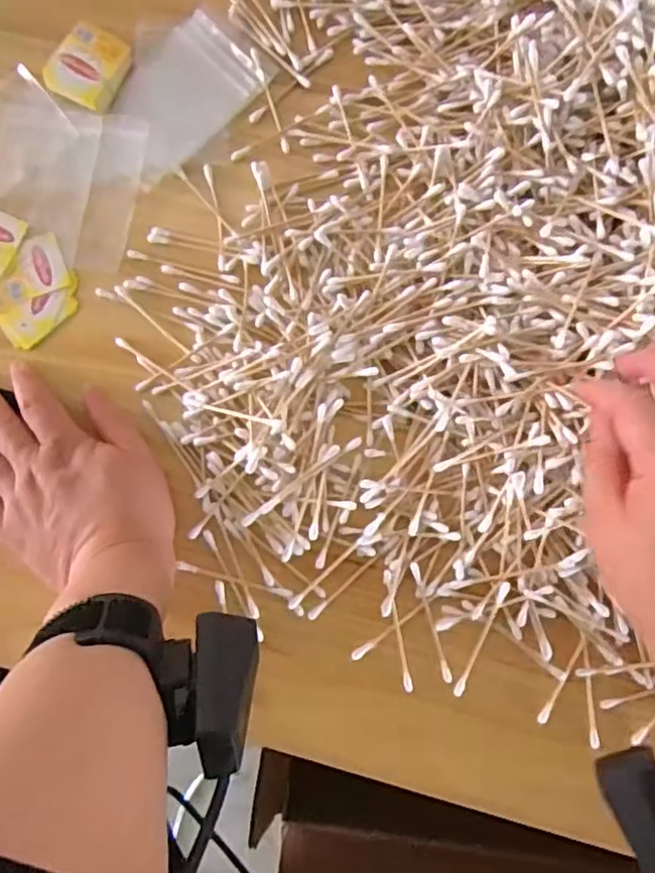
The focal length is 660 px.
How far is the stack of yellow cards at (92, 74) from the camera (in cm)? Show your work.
Endpoints: (105, 29), (69, 101)
Actual size: about 5.2 cm
Size in the image = sqrt((105 - 69)^2 + (101 - 29)^2) = 80 px
Distance = focal length * actual size / size in the image = 660 * 5.2 / 80 = 42.9 cm
